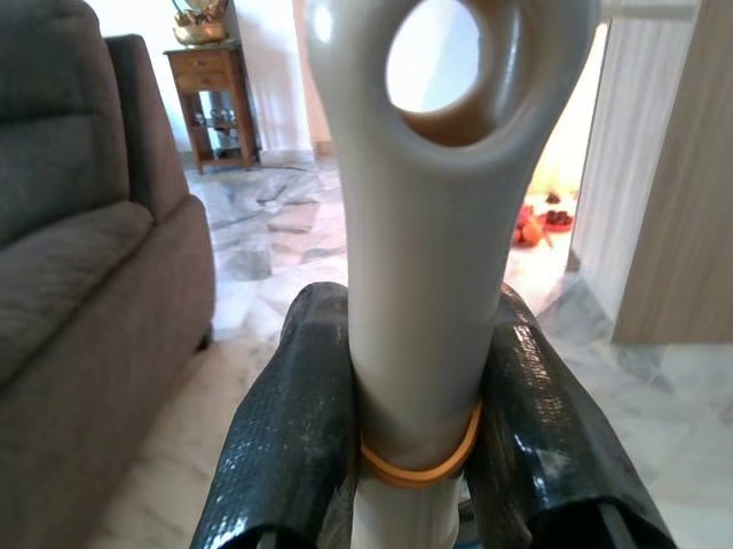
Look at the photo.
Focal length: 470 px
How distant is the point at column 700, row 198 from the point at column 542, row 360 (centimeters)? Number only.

120.9

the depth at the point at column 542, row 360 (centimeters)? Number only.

6.7

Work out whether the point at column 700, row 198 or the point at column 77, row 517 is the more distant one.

point at column 700, row 198

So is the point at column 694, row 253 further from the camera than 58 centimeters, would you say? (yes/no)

Yes.

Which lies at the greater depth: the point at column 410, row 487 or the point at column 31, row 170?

point at column 31, row 170

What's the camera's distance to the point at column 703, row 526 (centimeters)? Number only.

84.3

